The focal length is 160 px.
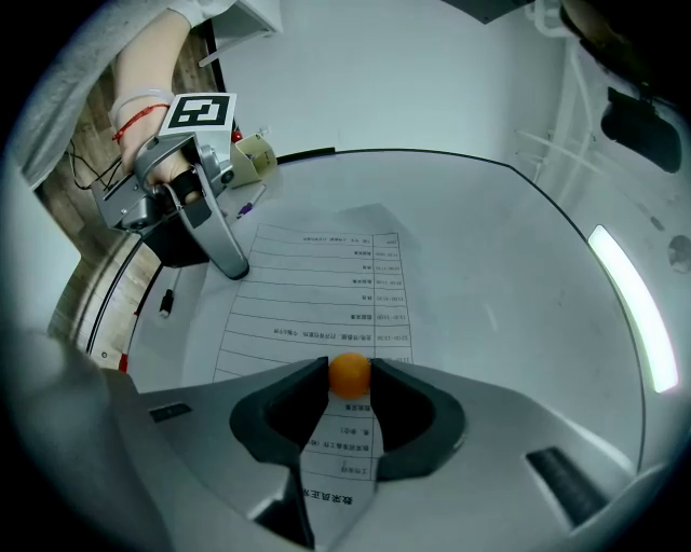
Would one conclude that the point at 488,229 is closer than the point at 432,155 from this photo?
Yes

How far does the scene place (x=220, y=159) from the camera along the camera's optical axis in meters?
0.131

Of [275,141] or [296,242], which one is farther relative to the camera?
[275,141]

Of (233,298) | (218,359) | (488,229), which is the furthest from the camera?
(488,229)

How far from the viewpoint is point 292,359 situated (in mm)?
113

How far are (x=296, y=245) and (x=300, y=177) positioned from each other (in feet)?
0.695

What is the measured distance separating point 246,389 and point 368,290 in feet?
0.366

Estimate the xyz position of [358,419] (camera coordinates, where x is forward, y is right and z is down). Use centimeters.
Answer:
(8.7, 0.8, 9.4)

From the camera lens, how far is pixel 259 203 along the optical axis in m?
0.254

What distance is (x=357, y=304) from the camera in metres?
0.134

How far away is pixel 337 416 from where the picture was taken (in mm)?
89

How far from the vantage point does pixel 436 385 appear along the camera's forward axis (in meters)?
0.062

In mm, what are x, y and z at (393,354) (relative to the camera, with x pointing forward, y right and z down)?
(110, 34, 56)

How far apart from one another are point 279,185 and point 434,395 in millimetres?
372

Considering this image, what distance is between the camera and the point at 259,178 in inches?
13.04

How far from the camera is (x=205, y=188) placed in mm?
95

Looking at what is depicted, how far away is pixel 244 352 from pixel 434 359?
149 mm

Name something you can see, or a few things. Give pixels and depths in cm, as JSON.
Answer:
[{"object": "small orange magnet", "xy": [349, 373], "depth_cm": 10.7}]
